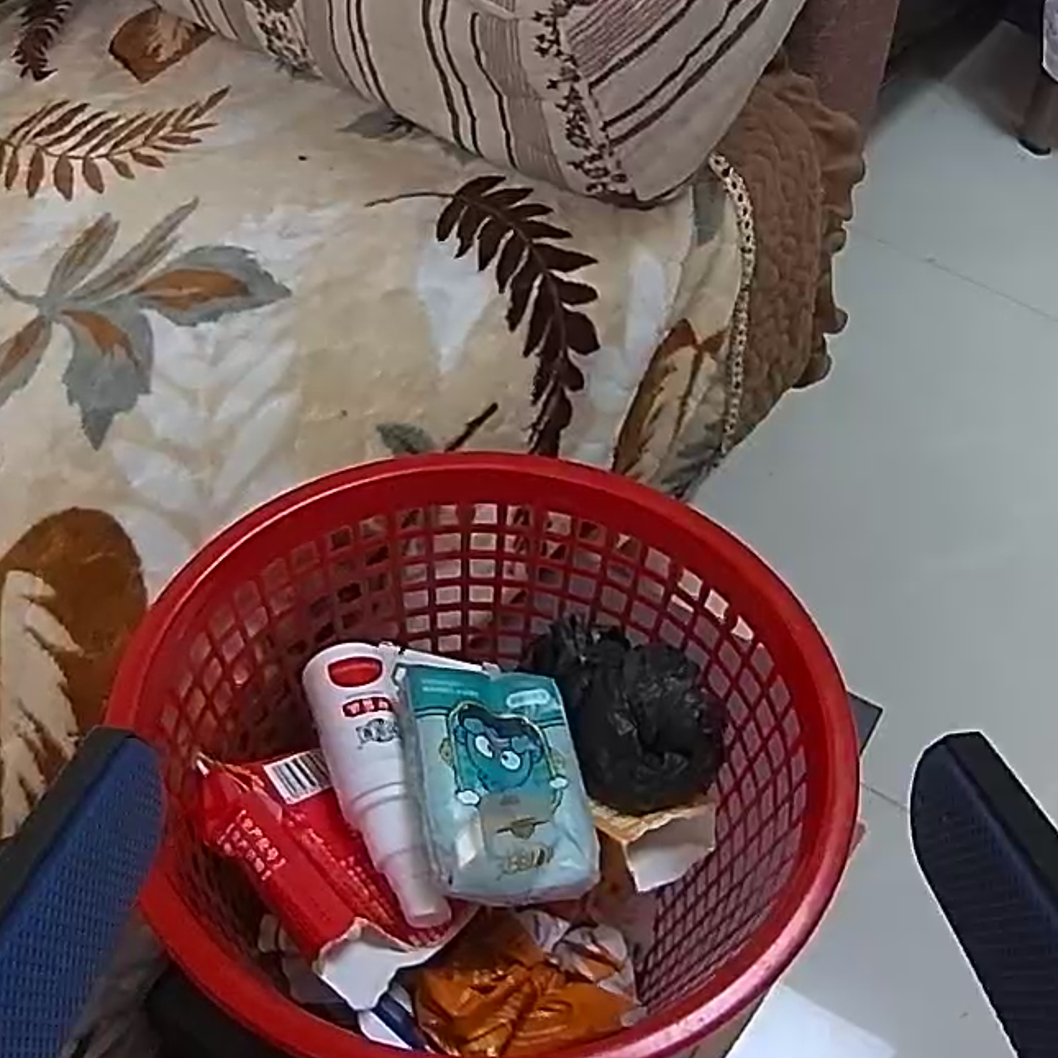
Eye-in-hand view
Q1. A person stands across from the camera looking straight at it. To that person, is the black crumpled wad on the left or right side of the white tube?
Options: left | right
A1. left

Q2. Suppose the white tube slid a tiny bit left within the picture. Would its on-screen distance from the black crumpled wad grow?
Options: yes | no
A2. yes

